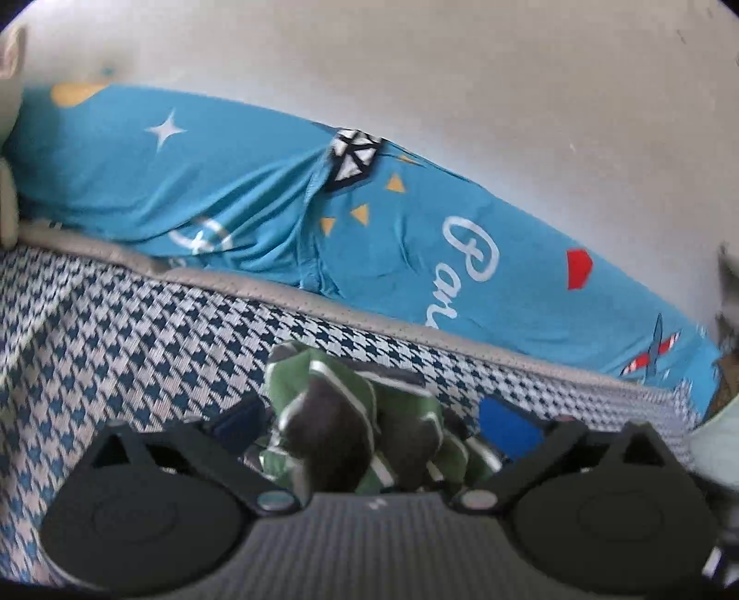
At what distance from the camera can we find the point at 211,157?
11.08 inches

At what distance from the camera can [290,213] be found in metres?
0.314

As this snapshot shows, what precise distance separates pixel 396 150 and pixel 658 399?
680 mm

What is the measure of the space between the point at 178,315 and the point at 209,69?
289mm

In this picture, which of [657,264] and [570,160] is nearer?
[570,160]

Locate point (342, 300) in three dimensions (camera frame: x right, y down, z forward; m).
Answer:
(-0.039, -0.017, 0.356)

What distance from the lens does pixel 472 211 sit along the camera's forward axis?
35.0 centimetres

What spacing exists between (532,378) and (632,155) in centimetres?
38.5

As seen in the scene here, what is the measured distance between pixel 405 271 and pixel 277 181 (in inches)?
6.26

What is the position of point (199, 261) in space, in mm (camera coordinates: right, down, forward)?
(-183, -56, 312)

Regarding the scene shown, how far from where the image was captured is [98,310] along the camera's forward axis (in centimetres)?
22.5

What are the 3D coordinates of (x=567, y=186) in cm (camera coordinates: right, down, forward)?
(26.4, -18.4, 40.8)

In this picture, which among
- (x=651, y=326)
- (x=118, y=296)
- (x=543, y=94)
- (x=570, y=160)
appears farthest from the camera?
(x=651, y=326)

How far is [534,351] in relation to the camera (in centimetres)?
42.5

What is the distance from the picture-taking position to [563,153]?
383 mm

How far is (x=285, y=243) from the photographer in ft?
1.052

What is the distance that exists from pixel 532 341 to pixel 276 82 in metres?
0.448

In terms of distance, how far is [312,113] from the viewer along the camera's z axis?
1.103ft

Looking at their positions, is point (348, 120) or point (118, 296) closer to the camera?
point (118, 296)

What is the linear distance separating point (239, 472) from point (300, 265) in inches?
11.17

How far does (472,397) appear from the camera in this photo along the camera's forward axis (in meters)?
0.328

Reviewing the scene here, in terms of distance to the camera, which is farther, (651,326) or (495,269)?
(651,326)

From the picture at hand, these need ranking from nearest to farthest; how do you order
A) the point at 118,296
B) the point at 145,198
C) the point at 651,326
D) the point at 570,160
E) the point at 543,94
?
1. the point at 118,296
2. the point at 145,198
3. the point at 543,94
4. the point at 570,160
5. the point at 651,326
